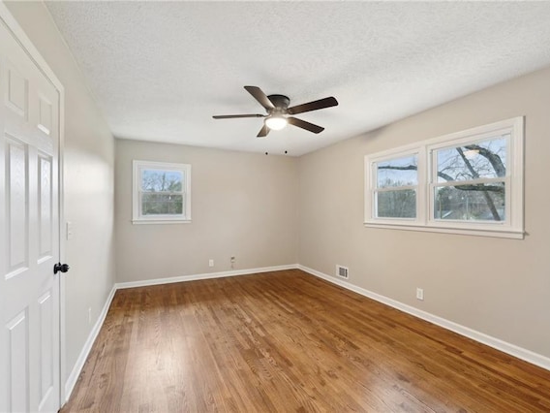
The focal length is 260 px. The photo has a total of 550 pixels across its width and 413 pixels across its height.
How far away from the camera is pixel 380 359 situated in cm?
232

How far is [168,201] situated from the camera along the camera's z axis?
464 centimetres

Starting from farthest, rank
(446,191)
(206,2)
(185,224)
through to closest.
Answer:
(185,224) → (446,191) → (206,2)

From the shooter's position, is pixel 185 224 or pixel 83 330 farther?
pixel 185 224

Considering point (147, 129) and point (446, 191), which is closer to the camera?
point (446, 191)

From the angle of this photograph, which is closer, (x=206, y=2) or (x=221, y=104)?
(x=206, y=2)

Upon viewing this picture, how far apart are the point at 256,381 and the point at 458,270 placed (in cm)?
239

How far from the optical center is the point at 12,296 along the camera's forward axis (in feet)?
3.76

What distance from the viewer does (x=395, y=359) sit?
2321 millimetres

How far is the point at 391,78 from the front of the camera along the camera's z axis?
7.81 ft

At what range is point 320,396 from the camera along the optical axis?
6.09 ft

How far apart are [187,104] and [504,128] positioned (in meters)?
3.20

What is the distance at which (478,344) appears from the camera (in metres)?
2.58

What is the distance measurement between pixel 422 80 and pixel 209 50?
1.93 meters

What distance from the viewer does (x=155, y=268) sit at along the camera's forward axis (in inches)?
176

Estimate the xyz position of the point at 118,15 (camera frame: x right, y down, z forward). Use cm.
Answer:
(-96, -117, 157)

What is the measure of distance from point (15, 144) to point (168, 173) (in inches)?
140

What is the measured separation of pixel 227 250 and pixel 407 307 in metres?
3.17

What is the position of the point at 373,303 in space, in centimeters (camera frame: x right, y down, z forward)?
(137, 136, 364)

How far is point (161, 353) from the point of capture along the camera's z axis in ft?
7.74

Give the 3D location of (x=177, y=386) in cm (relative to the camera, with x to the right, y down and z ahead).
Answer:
(-73, 135, 193)

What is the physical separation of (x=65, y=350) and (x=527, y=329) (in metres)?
3.72

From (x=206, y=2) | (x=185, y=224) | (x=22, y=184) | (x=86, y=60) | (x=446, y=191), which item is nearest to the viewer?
(x=22, y=184)
